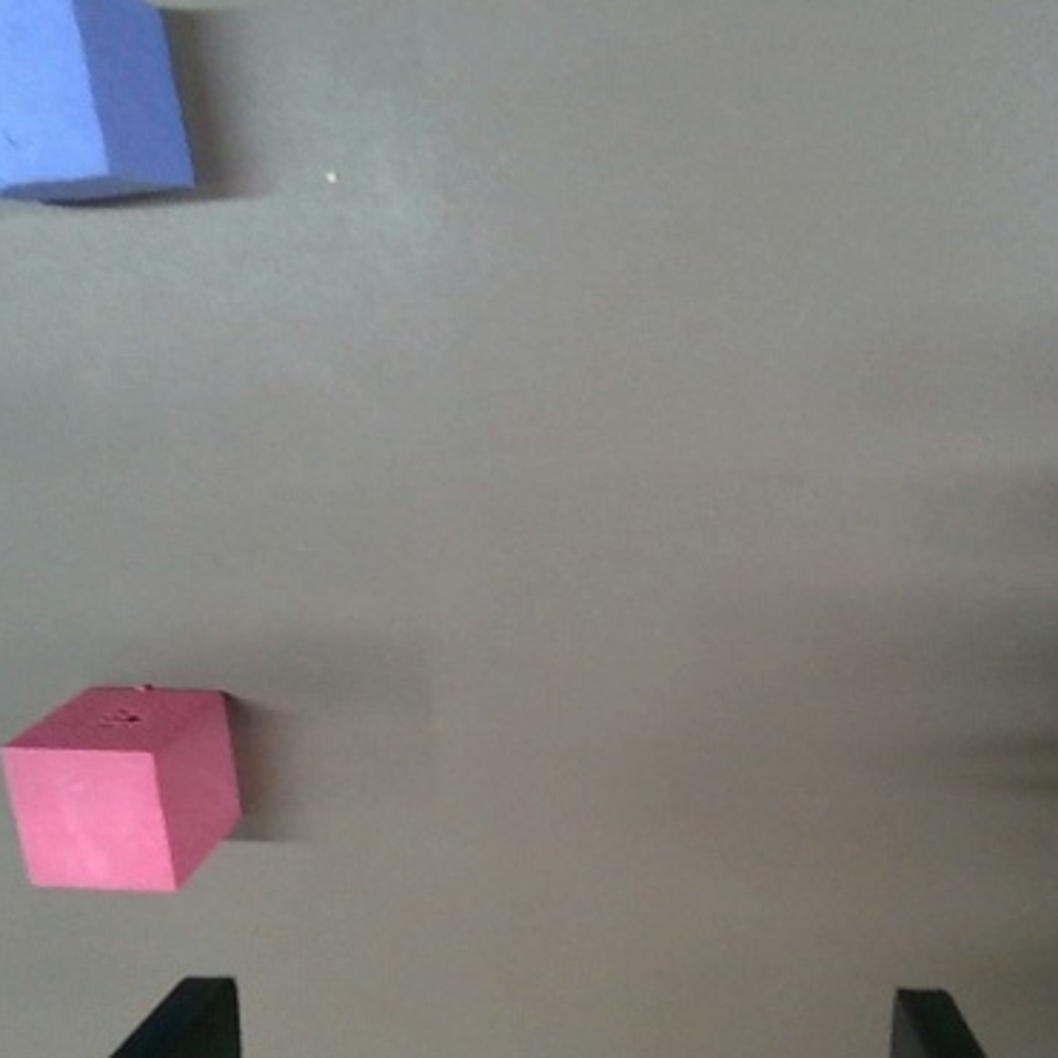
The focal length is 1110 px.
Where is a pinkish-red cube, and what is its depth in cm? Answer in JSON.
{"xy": [124, 791], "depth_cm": 40.7}
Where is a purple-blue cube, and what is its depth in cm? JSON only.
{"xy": [35, 64], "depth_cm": 32.9}
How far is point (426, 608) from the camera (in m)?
0.44
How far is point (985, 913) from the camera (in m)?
0.46
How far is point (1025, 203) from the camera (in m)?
0.37
